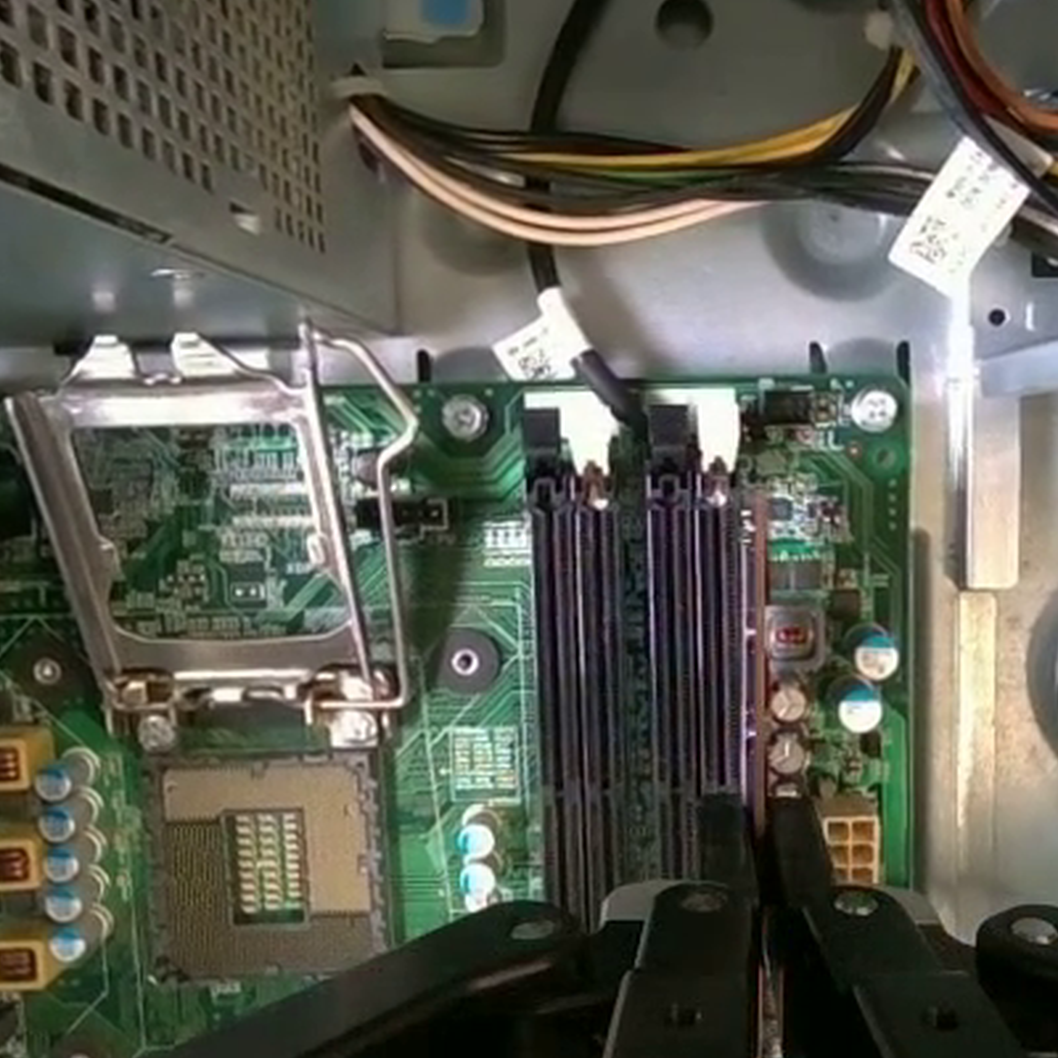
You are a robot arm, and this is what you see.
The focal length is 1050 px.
Input: What's the spatial distance between the open CPU socket located at (263, 863) and the ram located at (757, 662)? (in inches)
Output: 3.9 inches
Input: The open CPU socket — depth? (in inches)
Output: 7.5 inches
Input: I'm curious how wide the open CPU socket is. (in inches)
Output: 1.6 inches
